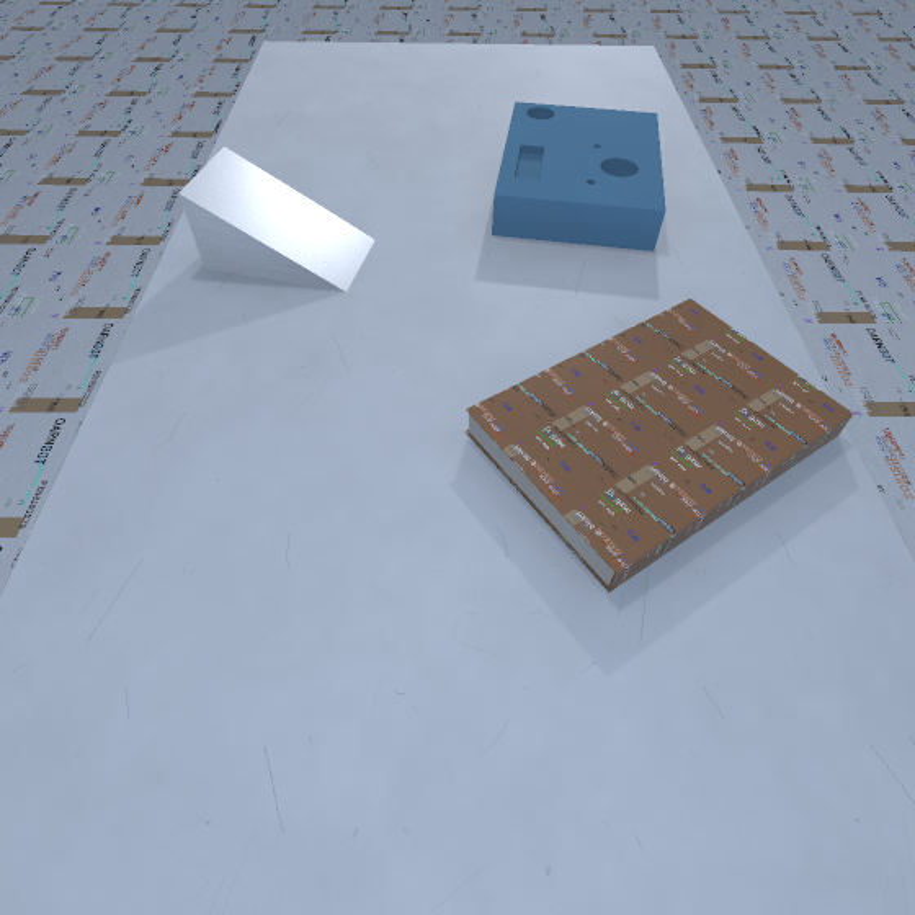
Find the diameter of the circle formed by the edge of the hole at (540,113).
2.8cm
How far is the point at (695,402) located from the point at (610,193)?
23.3cm
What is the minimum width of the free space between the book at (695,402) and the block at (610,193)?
9.5cm
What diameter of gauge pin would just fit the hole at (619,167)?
3.5cm
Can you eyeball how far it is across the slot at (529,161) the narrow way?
2.3cm
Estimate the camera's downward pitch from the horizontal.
52°
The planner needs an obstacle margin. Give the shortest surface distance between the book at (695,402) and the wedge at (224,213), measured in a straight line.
17.9cm
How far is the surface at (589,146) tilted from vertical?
89°
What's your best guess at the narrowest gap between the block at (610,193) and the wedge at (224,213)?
10.5cm
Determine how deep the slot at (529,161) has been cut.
0.8cm
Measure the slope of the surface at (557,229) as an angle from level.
90°
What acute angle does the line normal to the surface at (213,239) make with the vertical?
90°
